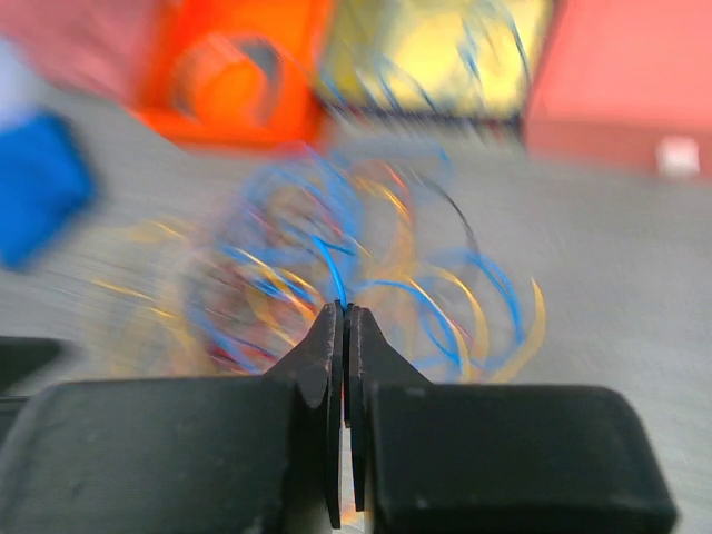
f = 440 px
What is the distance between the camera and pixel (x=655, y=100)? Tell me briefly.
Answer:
0.325 meters or so.
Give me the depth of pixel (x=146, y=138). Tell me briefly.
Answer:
Roughly 0.524 meters.
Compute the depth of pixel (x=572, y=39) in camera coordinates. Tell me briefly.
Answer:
About 0.358 meters from the camera.
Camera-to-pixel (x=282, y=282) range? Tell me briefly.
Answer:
About 0.398 meters.
